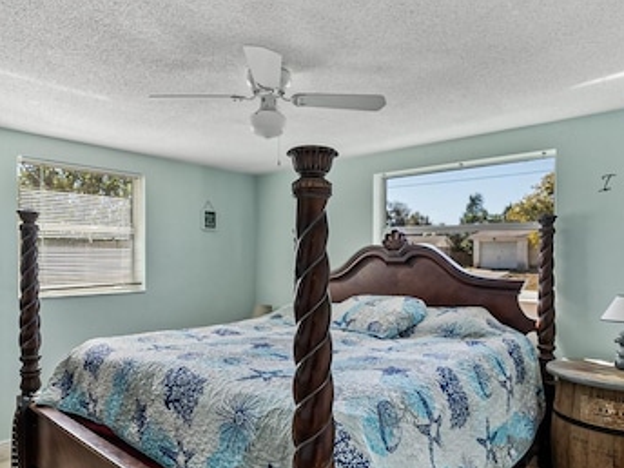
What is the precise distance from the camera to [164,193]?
169 inches

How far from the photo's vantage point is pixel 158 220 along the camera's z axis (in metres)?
4.25

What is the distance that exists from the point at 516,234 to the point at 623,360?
118 centimetres

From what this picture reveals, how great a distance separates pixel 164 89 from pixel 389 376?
74.9 inches

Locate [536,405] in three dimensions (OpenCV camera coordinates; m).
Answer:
(1.31, 1.02, 2.75)

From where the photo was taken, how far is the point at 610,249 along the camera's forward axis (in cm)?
298

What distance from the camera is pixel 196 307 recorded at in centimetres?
456

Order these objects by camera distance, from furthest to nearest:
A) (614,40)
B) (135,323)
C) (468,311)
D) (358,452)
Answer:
(135,323), (468,311), (614,40), (358,452)

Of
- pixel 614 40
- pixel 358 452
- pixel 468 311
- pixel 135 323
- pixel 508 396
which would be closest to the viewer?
pixel 358 452

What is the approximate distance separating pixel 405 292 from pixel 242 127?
172cm

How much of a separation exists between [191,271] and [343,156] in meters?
1.80

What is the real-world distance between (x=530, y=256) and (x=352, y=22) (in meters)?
2.28

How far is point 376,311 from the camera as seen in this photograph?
3246mm

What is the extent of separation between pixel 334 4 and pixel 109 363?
1885 millimetres

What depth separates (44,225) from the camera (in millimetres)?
3575

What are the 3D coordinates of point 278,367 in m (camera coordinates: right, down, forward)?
(-0.15, 0.61, 2.09)

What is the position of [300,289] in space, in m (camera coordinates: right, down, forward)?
(-0.03, 0.16, 1.29)

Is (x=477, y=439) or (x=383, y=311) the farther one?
(x=383, y=311)

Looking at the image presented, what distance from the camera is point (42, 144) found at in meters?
3.50

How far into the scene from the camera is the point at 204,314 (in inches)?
182

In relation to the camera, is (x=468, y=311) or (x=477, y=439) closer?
(x=477, y=439)

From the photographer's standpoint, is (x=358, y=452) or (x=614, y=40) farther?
(x=614, y=40)

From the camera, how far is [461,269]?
3468 millimetres
